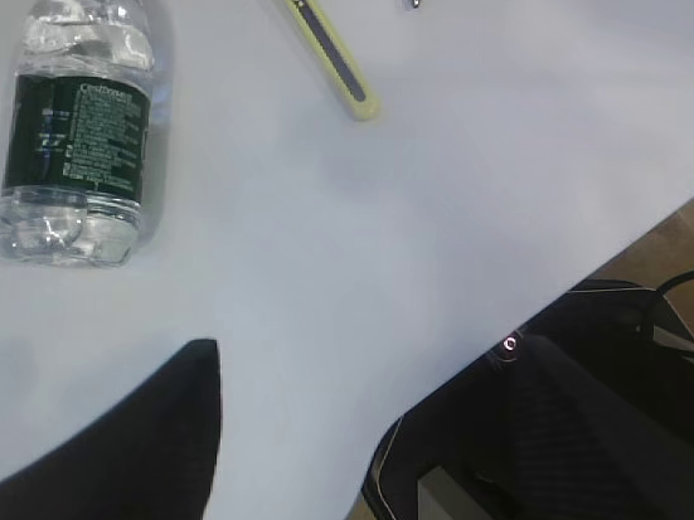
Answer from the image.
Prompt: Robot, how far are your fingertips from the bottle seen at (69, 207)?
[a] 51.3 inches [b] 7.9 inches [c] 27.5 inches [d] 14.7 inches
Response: b

